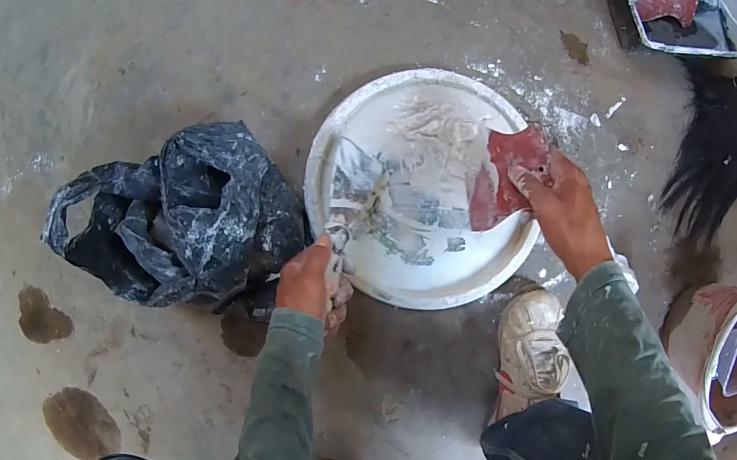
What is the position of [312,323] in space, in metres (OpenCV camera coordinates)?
(-0.052, 0.084, 0.378)

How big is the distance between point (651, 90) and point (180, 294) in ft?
2.239

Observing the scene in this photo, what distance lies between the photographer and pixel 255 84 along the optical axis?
0.508 meters

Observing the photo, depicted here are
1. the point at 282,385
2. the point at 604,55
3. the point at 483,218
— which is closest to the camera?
the point at 282,385

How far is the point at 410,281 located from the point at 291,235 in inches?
6.33

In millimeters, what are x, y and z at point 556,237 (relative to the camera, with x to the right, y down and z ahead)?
(170, 4, 356)

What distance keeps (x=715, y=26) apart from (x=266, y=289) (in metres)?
0.827

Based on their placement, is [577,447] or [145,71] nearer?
[577,447]

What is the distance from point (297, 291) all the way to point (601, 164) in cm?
43.6

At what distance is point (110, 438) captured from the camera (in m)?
0.560

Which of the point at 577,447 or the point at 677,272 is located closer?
the point at 577,447

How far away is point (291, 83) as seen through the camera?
50.9 cm

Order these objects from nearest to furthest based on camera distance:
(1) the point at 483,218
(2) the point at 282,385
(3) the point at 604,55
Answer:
(2) the point at 282,385 → (1) the point at 483,218 → (3) the point at 604,55

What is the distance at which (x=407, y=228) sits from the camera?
1.725 feet

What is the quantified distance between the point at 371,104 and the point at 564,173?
248mm

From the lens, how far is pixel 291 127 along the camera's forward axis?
0.516 m

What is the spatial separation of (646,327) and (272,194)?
1.327ft

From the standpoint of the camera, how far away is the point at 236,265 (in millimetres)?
435

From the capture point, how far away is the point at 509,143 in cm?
41.6

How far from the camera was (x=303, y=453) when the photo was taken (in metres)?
0.337

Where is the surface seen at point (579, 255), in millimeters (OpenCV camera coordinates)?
(186, 18, 339)

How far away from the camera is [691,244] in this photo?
52.9cm
